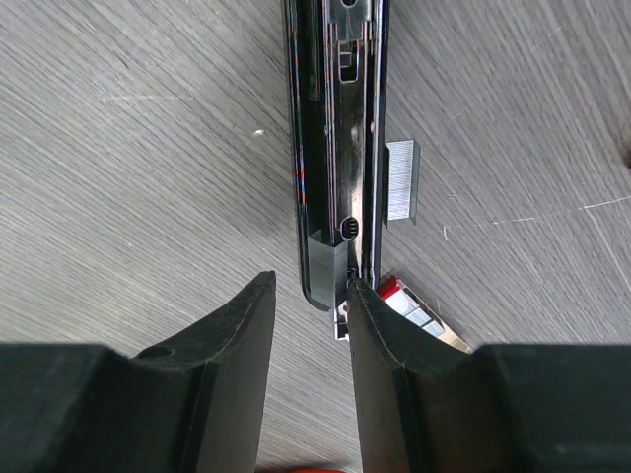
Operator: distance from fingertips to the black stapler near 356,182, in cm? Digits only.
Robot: 4
